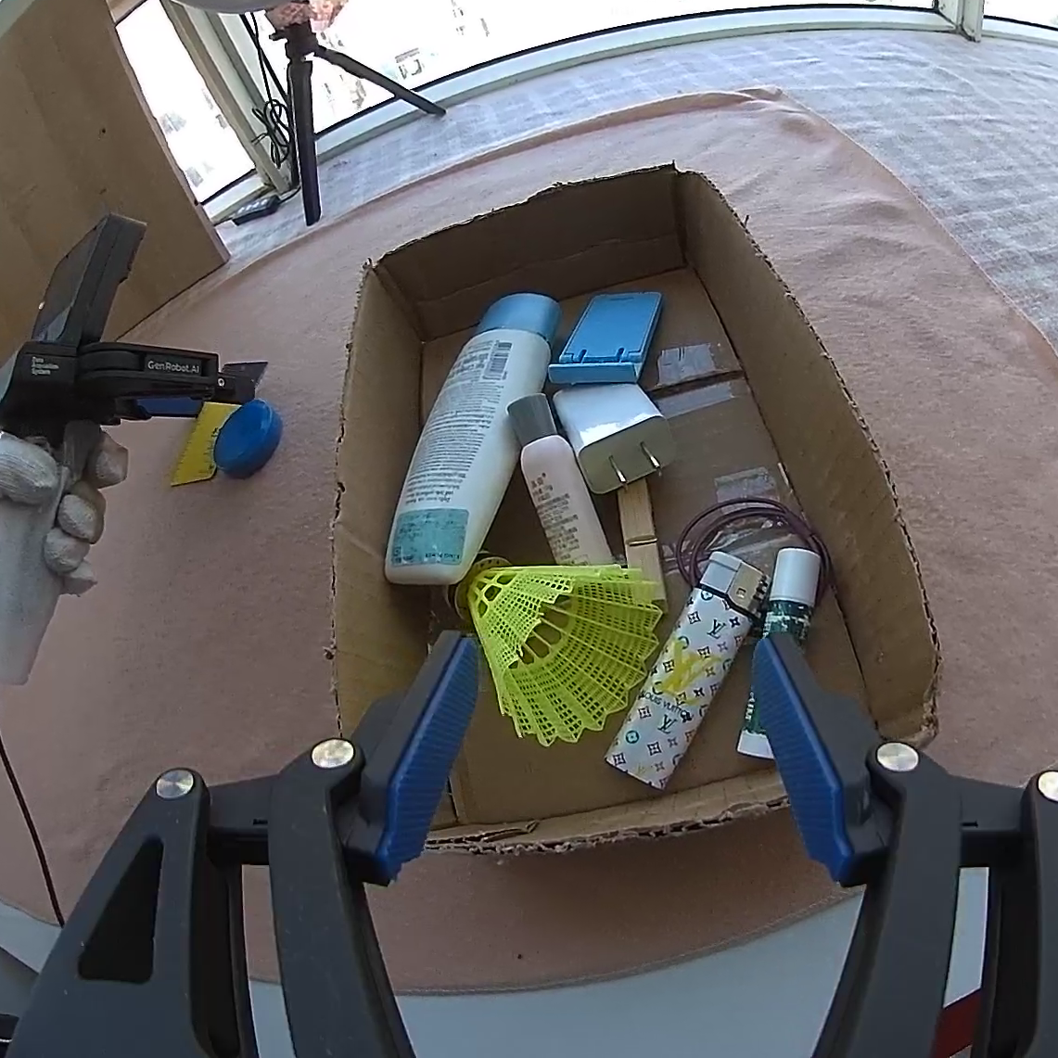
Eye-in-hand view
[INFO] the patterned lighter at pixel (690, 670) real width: 22 millimeters.
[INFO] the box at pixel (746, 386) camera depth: 243 millimeters.
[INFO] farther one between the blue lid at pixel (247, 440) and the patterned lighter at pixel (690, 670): The blue lid.
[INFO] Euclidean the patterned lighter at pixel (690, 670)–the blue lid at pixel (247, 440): 270 millimeters.
